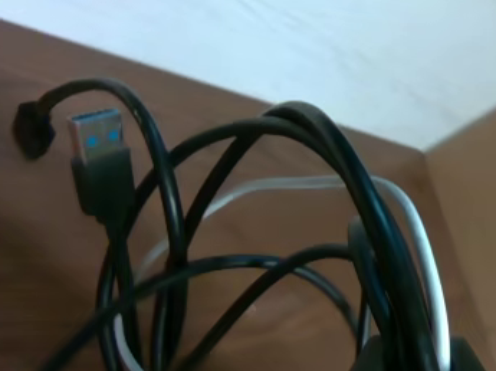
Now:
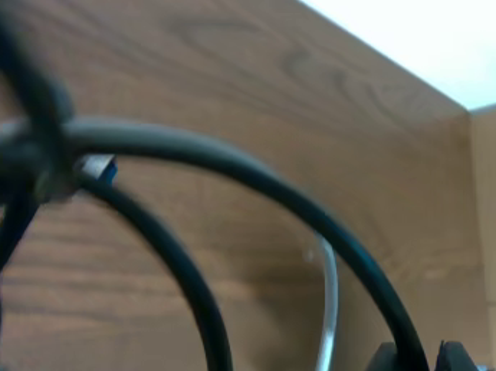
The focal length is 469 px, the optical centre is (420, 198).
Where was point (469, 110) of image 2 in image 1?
[422, 150]
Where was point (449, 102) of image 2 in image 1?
[400, 148]
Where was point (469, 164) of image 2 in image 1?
[435, 200]
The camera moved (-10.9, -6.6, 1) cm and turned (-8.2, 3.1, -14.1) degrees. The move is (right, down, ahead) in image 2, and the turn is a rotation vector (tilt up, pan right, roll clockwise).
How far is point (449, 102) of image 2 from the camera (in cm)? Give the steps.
Same point in image 1: (400, 148)
Lens distortion: small
Corrected for the turn = (400, 148) rotated by (8.2, -3.1, 14.1) degrees = (395, 72)
Shift in x = 395 - 449 = -54 px
Pixels from centre = 395 - 420 = -25 px
Depth = (focal length * move right - pixels from centre * move ahead) / shift = (469 * (-10.9) - (-25) * 1) / (-54) = (-5112.1 - (-25)) / (-54) = -5087.1 / (-54) = 94.2 cm
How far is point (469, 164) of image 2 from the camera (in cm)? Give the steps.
Same point in image 1: (435, 200)
Lens distortion: small
Corrected for the turn = (435, 200) rotated by (8.2, -3.1, 14.1) degrees = (417, 134)
Shift in x = 417 - 469 = -52 px
Pixels from centre = 417 - 420 = -3 px
Depth = (focal length * move right - pixels from centre * move ahead) / shift = (469 * (-10.9) - (-3) * 1) / (-52) = (-5112.1 - (-3)) / (-52) = -5109.1 / (-52) = 98.3 cm
